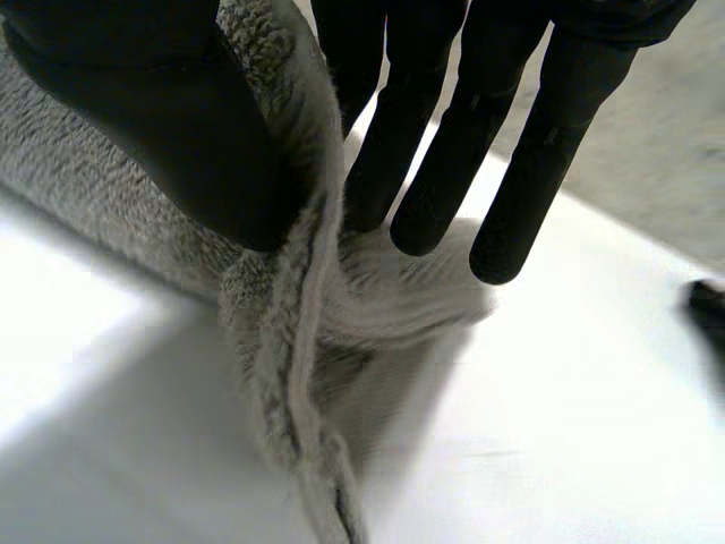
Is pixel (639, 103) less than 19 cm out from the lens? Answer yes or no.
no
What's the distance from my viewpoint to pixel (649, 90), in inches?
about 18.6 in
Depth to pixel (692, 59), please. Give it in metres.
about 0.451 m
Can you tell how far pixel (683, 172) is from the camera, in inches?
about 19.3 in
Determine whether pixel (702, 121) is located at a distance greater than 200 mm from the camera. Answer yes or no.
yes
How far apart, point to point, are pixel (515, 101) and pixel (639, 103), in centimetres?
about 12.9 cm
